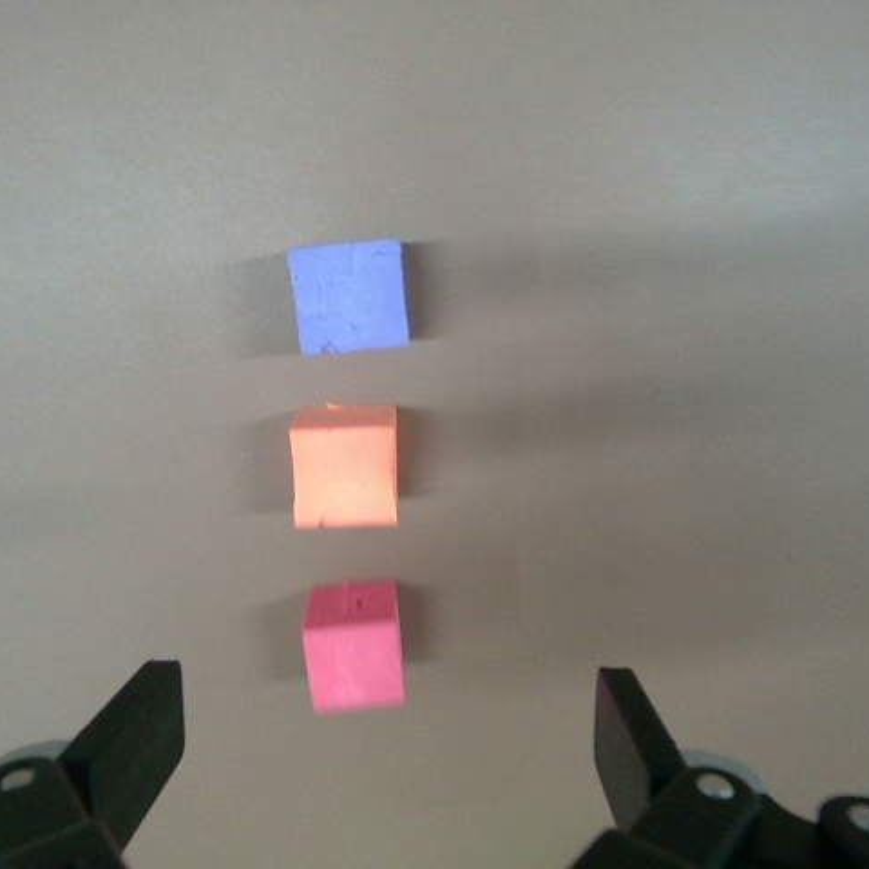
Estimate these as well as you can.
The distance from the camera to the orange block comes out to 41.7 centimetres.
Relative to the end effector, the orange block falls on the left.
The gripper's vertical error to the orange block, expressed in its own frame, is 3.9 centimetres up.
